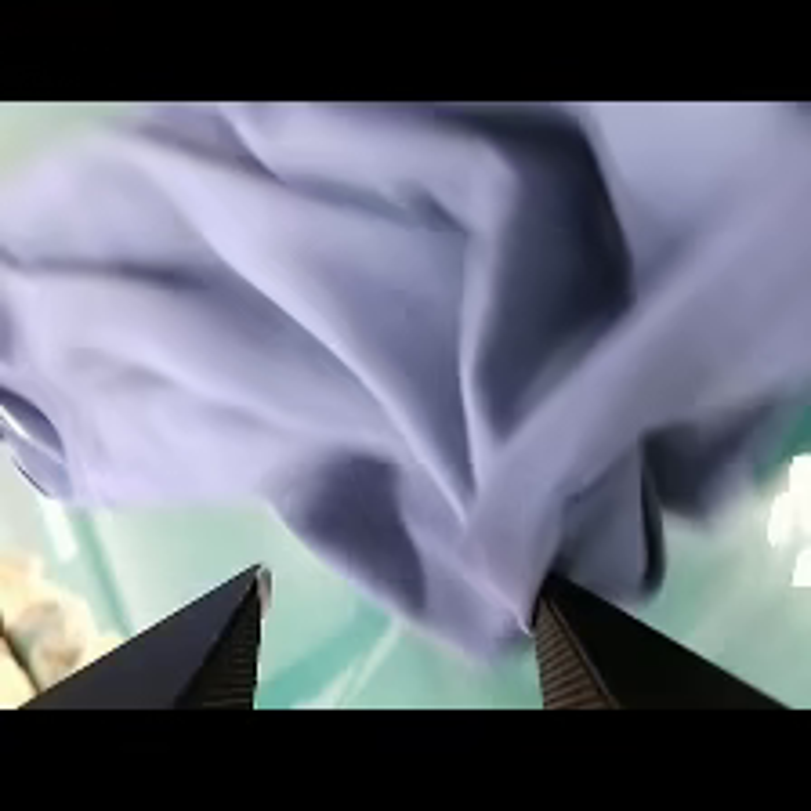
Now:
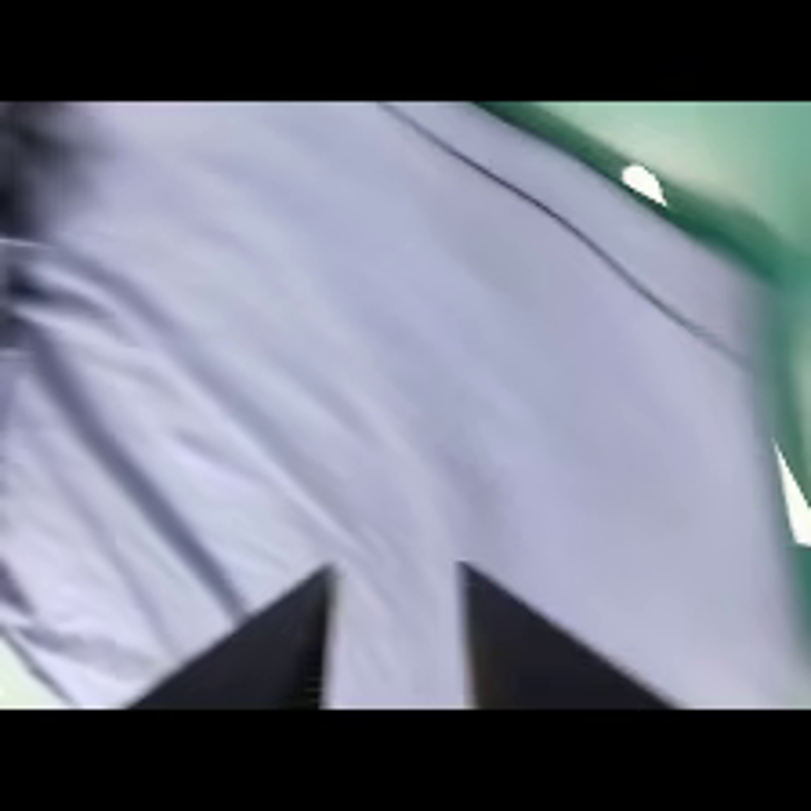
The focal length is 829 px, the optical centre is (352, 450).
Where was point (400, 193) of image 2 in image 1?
out of view
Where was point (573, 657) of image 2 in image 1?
on the gripper
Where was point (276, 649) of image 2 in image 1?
on the gripper
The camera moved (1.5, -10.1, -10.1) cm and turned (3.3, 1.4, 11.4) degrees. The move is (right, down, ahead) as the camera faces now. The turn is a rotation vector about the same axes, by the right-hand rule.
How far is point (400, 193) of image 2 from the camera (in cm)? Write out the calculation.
Same point in image 1: out of view, so can't triangulate
Estimated depth ≈ 26.2 cm
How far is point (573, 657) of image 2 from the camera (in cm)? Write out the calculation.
Same point in image 1: it moves with the camera, so can't triangulate
Estimated depth ≈ 14.1 cm
